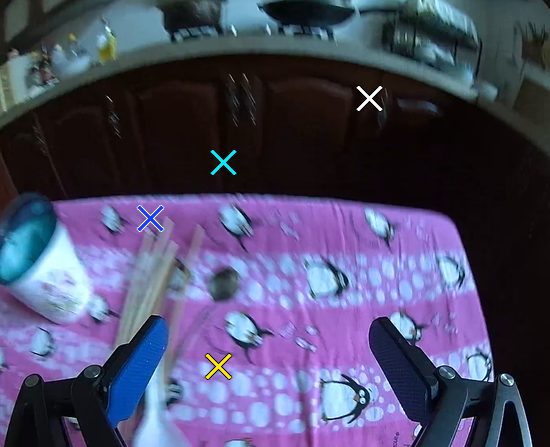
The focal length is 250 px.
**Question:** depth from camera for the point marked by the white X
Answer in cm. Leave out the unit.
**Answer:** 64.8

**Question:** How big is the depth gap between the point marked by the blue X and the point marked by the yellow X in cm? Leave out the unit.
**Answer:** 10.7

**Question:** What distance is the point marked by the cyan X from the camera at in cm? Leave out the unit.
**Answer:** 79.4

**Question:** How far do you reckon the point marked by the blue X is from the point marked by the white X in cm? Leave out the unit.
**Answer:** 67.7

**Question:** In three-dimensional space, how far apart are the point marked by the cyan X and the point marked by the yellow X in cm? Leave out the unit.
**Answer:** 68.0

